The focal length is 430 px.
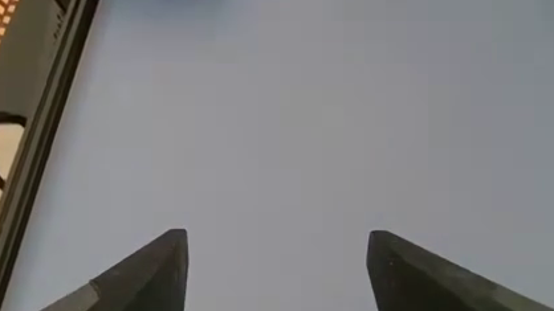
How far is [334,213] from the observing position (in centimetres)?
32.6

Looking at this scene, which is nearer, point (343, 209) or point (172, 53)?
point (343, 209)

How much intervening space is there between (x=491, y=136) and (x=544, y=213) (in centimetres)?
6.7

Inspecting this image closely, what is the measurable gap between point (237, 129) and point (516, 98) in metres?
0.223

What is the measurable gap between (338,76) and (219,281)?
20.2 centimetres

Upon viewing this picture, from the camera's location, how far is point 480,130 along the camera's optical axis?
345 millimetres

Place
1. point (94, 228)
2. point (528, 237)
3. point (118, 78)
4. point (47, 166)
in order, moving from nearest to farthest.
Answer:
point (528, 237) → point (94, 228) → point (47, 166) → point (118, 78)

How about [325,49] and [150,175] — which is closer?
[150,175]

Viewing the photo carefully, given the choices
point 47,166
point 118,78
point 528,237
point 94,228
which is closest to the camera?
point 528,237

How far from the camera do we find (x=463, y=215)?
0.315 m

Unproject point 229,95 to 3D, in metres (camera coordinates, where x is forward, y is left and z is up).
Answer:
(0.387, 0.043, 0.053)

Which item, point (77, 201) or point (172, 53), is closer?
point (77, 201)

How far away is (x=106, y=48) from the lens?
0.434m

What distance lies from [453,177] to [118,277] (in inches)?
11.81

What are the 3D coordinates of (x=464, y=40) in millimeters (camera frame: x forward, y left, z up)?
(386, -159, 98)

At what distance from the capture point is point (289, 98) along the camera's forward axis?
1.241ft

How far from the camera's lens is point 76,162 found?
37.3cm

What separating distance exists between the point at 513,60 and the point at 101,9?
403mm

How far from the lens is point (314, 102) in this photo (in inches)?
14.72

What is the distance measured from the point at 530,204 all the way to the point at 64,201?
0.364m

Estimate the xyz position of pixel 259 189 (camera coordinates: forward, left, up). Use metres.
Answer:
(0.341, 0.015, -0.028)

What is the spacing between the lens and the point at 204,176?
0.352 meters

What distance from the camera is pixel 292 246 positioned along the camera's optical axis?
0.317 m
